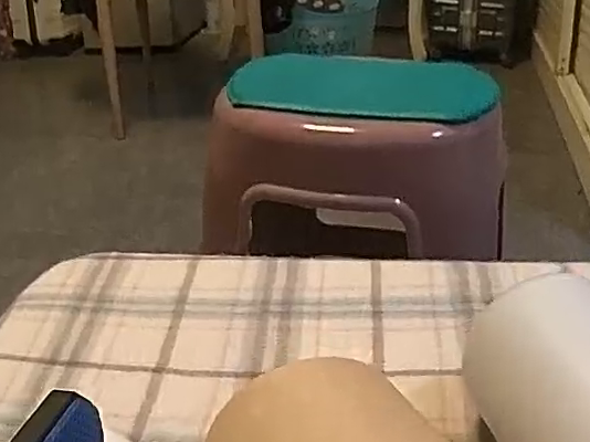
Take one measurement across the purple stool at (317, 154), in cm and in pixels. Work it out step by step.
Real span ≈ 32.5 cm
Edges: (208, 152), (505, 160)
Apparent span = √((505 - 208)² + (160 - 152)²) = 297 px
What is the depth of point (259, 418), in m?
0.188
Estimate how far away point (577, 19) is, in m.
1.838
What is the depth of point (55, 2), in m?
2.374
